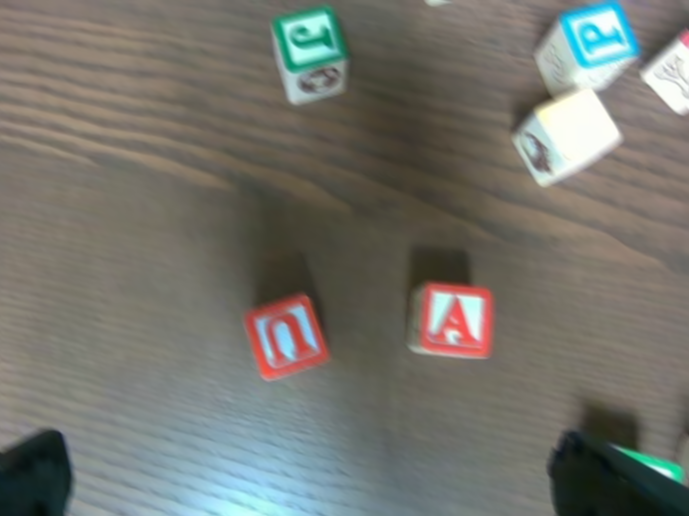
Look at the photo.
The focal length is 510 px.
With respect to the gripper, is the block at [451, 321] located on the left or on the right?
Right
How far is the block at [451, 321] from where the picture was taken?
219 millimetres
